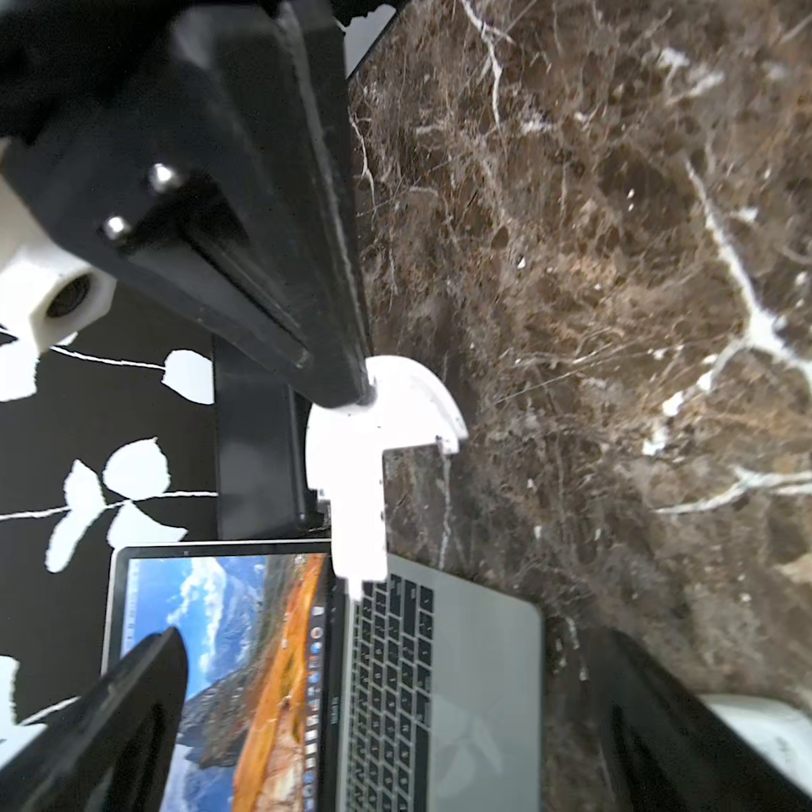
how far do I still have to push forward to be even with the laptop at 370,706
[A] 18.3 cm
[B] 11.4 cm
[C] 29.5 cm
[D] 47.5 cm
[A] 18.3 cm
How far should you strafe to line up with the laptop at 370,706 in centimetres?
1.2 cm left.
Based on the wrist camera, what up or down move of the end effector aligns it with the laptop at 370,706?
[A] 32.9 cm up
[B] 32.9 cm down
[B] 32.9 cm down
